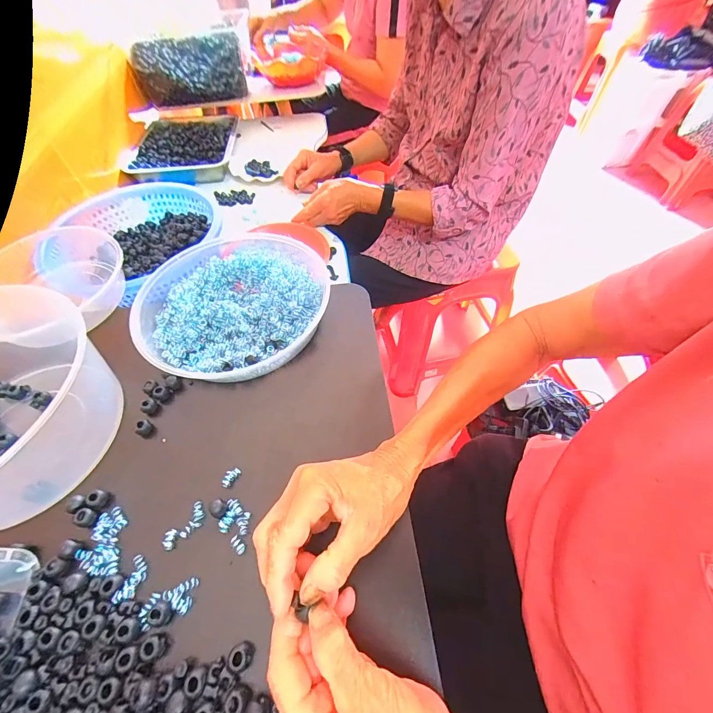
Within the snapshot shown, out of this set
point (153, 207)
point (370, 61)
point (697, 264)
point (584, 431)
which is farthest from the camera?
point (370, 61)

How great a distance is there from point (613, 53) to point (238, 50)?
6.887 feet

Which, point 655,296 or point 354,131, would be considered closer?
point 655,296

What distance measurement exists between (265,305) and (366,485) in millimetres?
261

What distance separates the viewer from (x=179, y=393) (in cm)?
37.4

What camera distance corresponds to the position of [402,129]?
0.834 meters

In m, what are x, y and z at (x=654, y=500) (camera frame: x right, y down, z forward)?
(0.194, 0.094, 0.217)

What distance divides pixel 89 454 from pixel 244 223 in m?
0.540

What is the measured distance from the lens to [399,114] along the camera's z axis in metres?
0.815

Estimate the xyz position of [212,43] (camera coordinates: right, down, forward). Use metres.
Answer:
(-0.428, -0.927, 0.988)

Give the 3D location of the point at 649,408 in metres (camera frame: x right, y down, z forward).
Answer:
(0.214, 0.038, 0.244)

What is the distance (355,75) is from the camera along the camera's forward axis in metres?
1.084

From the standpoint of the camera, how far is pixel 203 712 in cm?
21.8

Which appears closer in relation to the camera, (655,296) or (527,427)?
(655,296)

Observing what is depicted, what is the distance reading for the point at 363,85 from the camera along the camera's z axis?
1.118 m

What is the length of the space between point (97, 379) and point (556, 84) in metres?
0.765

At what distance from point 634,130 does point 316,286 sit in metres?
2.537

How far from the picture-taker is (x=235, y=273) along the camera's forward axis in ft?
1.449

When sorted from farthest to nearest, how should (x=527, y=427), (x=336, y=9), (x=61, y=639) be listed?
(x=336, y=9), (x=527, y=427), (x=61, y=639)

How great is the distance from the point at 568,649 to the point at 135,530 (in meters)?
0.381

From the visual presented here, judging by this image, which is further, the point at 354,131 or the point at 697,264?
the point at 354,131

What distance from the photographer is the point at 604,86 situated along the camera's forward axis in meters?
1.875

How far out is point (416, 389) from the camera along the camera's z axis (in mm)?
1186
